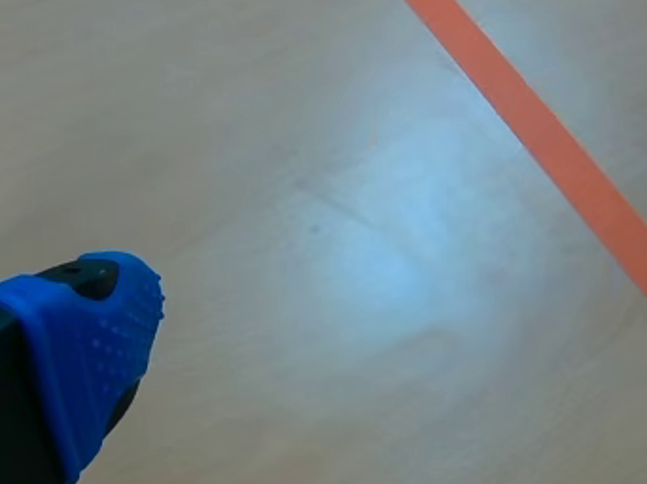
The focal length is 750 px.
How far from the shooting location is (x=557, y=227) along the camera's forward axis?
270mm

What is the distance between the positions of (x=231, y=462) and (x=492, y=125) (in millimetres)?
160

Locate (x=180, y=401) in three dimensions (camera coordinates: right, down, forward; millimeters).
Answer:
(-47, 54, 252)

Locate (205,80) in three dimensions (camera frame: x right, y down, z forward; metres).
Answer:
(-0.048, -0.066, 0.310)

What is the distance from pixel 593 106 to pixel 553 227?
0.058 metres

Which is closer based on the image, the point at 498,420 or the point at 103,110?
the point at 498,420

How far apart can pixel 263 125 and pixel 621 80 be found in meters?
0.147

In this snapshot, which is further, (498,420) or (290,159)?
(290,159)

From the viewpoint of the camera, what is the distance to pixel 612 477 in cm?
23.1

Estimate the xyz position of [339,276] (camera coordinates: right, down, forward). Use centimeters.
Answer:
(0.6, 1.3, 26.8)

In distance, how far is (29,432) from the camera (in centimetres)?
9.1

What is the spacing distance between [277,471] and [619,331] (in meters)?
0.126

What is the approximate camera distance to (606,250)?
0.869 ft

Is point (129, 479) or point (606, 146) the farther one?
point (606, 146)

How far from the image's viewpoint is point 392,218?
0.277m

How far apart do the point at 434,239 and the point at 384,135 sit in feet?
0.160

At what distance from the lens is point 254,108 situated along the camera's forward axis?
0.302 meters

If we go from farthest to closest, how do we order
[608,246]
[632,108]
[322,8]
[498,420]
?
[322,8] > [632,108] > [608,246] > [498,420]

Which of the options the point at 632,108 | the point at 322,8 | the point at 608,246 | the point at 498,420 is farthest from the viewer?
the point at 322,8

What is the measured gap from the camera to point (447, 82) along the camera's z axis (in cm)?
30.2

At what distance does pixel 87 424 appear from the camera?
10.0 cm

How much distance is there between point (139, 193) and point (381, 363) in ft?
0.371

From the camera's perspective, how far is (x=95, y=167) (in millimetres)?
294
